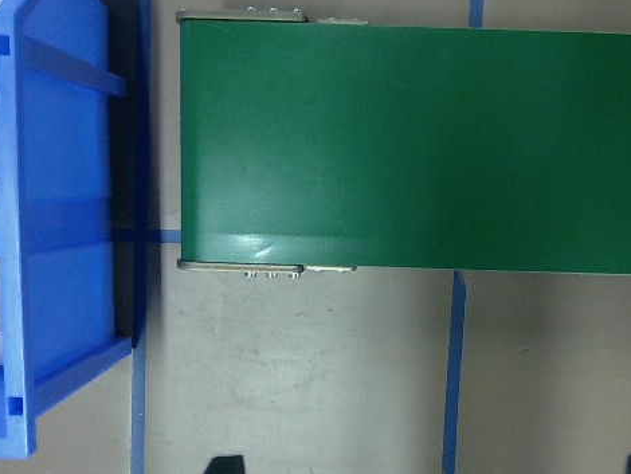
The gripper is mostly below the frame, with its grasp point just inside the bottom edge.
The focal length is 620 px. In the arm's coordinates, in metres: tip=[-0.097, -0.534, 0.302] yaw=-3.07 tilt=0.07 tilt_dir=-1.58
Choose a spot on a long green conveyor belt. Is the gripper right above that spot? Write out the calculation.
Long green conveyor belt: at (345, 147)
Where the gripper would land: (410, 302)
Error right in the picture ≈ -0.041 m
Error up in the picture ≈ 0.109 m
Picture right, in the arm's axes = (cos(yaw), sin(yaw)) = (cos(-3.07), sin(-3.07)) = (-0.997, -0.072)
Picture up, in the arm's axes = (-sin(yaw), cos(yaw)) = (0.072, -0.997)
Move = error right · picture right + error up · picture up = -0.041 · (-0.997, -0.072) + 0.109 · (0.072, -0.997) = (0.049, -0.106) m
Target = tip + move = (-0.097, -0.534) + (0.049, -0.106) = (-0.048, -0.640) m
Distance to move = √(0.049² + (-0.106)²) = 0.117 m
Lined up (within 0.02 m)? 0.117 ≥ 0.02, so no
